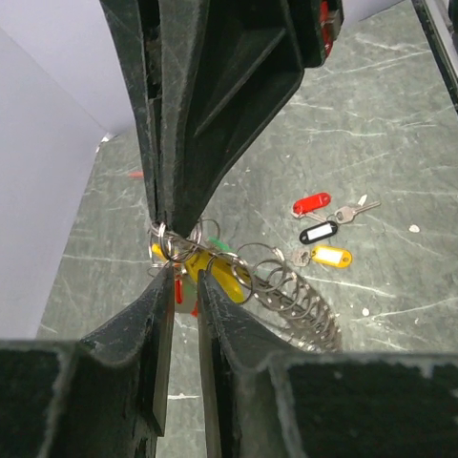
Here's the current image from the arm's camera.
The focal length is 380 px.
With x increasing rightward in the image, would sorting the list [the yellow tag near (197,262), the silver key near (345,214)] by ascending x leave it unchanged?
yes

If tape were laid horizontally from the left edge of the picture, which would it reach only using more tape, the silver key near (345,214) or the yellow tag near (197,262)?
the silver key

